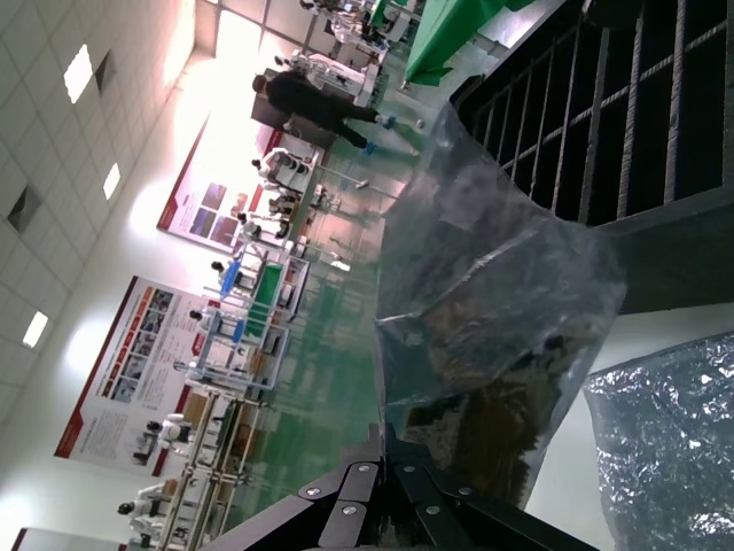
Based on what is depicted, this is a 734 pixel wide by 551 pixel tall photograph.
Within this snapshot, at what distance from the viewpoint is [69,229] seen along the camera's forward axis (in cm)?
572.8

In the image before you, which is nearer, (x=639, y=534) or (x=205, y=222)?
(x=639, y=534)

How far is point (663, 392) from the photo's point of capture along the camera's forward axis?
14.89 inches

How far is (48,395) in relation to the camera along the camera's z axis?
19.570ft

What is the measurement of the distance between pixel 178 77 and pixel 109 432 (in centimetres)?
557.7

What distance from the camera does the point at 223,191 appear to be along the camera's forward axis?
23.500 ft

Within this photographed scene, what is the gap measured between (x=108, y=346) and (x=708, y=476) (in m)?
7.205

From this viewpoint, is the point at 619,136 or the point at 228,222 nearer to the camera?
the point at 619,136

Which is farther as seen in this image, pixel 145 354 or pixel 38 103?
pixel 145 354

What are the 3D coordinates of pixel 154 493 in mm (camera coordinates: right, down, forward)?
(-2721, 2849, 5786)

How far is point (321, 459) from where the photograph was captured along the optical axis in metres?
3.520

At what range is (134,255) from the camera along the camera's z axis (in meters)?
6.685

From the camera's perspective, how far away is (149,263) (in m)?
6.716

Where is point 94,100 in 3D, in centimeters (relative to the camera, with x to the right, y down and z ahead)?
(-319.3, -204.9, 528.1)

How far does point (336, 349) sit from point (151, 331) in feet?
12.151

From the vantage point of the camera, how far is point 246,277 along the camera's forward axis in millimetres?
6630

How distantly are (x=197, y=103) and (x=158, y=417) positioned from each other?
493.0 centimetres

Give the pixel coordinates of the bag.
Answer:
(492, 333)
